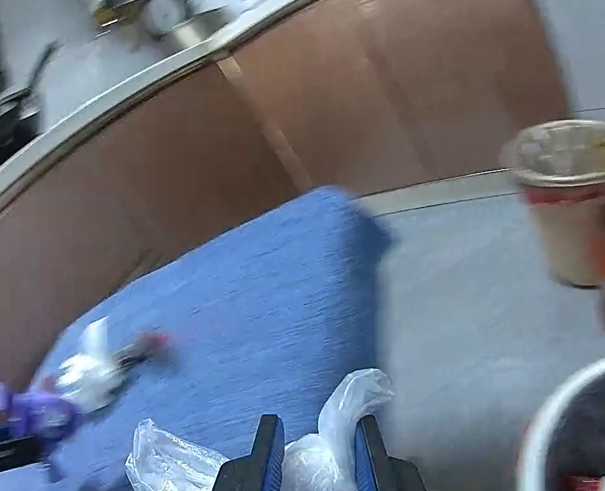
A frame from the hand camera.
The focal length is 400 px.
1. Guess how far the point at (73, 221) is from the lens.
The estimated depth of the point at (73, 221) from the camera is 77.9 cm.
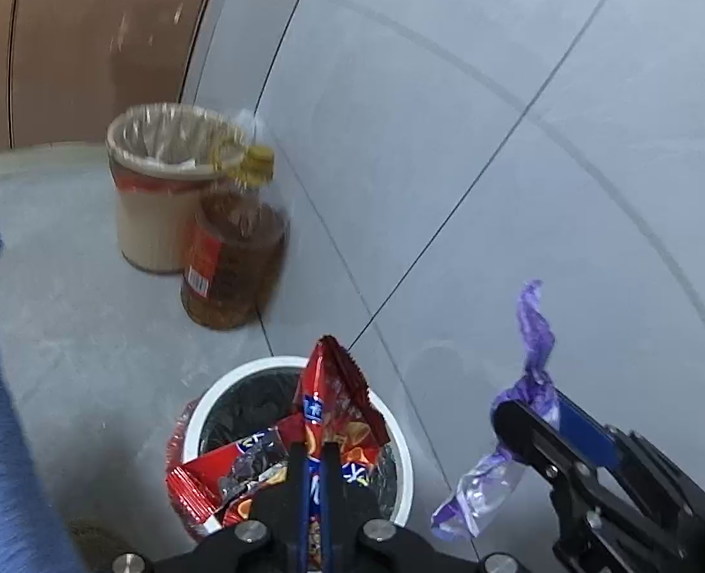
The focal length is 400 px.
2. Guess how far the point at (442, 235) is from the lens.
The estimated depth of the point at (442, 235) from the camera is 38.7 cm.
